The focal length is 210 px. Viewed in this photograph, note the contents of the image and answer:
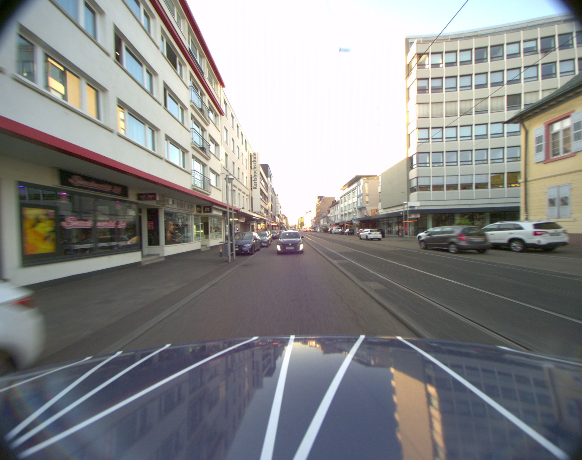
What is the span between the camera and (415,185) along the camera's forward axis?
91.3 feet

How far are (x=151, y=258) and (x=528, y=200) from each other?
24131mm

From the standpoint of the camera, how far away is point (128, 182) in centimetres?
725

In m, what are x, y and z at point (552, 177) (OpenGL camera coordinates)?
(16.31, 3.27, -12.76)

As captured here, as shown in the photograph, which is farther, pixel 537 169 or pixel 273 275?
pixel 537 169

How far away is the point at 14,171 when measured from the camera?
16.7 ft

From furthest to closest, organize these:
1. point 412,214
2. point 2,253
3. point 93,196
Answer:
point 412,214 → point 93,196 → point 2,253

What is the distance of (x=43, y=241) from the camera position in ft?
18.7

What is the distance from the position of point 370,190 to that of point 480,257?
129ft

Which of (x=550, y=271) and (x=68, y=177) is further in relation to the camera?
(x=550, y=271)

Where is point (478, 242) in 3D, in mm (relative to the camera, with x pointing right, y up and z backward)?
(9324, -638, -10185)

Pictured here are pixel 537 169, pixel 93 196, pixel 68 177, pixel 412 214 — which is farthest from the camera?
pixel 412 214

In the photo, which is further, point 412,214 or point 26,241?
point 412,214

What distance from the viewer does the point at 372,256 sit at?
10.9 metres

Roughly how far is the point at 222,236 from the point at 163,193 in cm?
1054

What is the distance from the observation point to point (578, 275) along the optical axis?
6.49m

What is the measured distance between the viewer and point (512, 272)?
6720 millimetres

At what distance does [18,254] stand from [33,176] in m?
2.02

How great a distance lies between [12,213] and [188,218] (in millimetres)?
8798

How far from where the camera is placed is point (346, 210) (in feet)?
210

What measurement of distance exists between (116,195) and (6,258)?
3513 millimetres

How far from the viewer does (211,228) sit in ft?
66.0

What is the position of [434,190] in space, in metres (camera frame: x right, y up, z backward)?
(21.82, 6.04, -31.20)
